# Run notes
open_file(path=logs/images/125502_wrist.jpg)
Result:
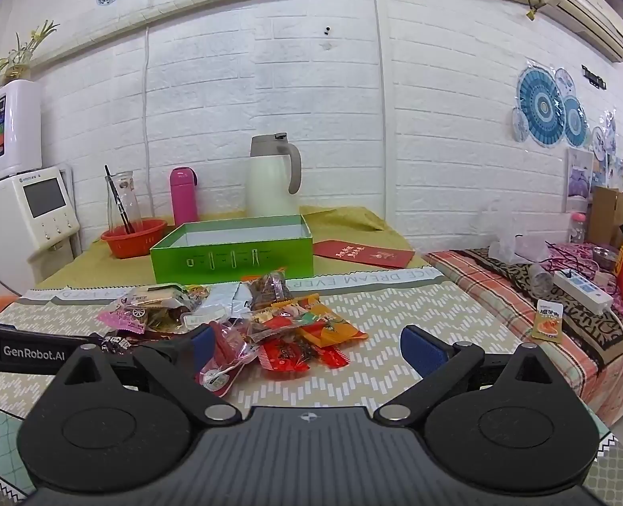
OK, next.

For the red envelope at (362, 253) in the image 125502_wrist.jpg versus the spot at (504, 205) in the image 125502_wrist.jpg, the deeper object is the spot at (504, 205) in the image 125502_wrist.jpg.
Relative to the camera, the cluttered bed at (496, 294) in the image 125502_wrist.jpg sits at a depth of 54.0 cm.
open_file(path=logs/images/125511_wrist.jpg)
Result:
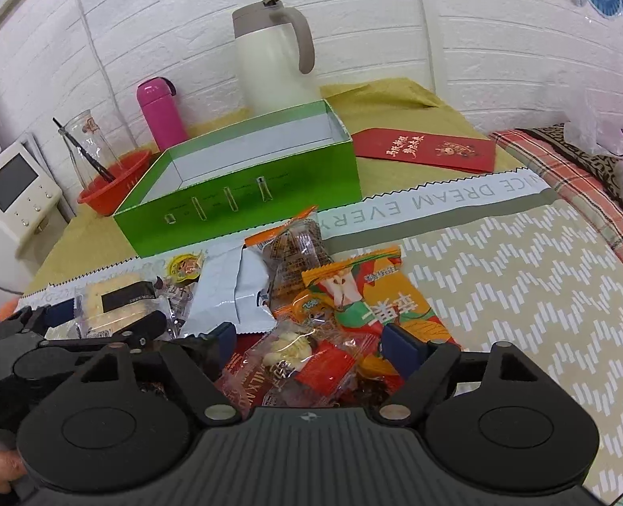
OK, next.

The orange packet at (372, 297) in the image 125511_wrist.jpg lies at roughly 17.7 cm from the camera.
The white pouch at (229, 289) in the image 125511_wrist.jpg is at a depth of 21.2 cm.
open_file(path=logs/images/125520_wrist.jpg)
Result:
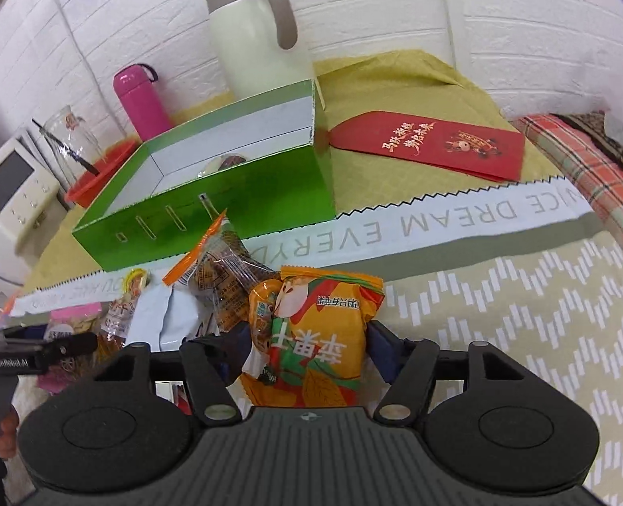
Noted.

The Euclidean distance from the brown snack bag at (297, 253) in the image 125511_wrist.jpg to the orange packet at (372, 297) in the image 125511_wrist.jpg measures 6.4 cm.
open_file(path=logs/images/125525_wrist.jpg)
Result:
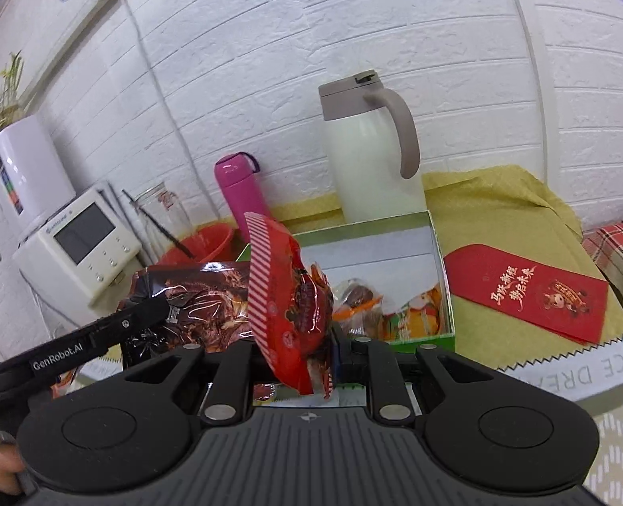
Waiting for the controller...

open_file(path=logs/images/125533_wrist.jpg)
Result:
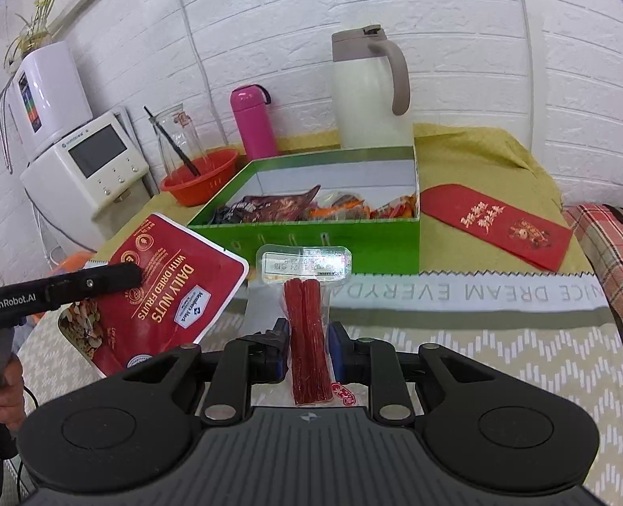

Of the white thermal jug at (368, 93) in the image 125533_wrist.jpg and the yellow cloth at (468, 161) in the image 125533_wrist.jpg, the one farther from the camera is the yellow cloth.
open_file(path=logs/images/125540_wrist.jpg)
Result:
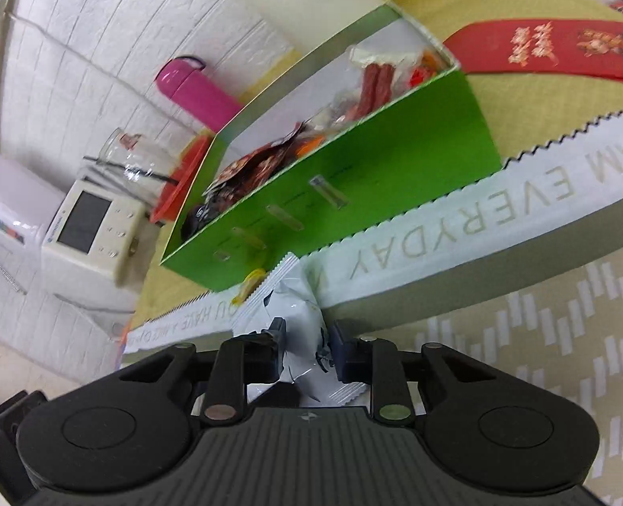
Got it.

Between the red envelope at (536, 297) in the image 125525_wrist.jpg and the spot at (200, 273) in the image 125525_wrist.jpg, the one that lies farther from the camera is the red envelope at (536, 297) in the image 125525_wrist.jpg.
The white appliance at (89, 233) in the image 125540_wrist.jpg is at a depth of 55.0 cm.
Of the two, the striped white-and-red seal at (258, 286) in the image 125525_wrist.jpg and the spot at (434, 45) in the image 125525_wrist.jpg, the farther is the spot at (434, 45) in the image 125525_wrist.jpg.
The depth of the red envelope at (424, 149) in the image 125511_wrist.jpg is 35.7 cm.
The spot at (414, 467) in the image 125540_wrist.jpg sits 3.9 cm from the camera.
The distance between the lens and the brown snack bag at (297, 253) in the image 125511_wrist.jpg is 21.1 cm.
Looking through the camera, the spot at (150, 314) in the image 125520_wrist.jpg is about 18.2 cm away.
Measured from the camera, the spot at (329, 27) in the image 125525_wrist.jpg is 36.0 cm away.
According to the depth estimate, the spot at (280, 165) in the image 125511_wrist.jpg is 26.6 cm from the camera.
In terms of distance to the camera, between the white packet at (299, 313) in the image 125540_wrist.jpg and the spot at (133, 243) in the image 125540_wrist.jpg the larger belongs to the spot at (133, 243) in the image 125540_wrist.jpg.
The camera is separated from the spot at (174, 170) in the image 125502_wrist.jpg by 65.3 cm.
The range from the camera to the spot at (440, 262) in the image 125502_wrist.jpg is 75.9 cm.
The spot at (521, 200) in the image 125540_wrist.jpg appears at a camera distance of 12.0 cm.
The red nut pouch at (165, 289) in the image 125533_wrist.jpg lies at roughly 16.9 cm from the camera.
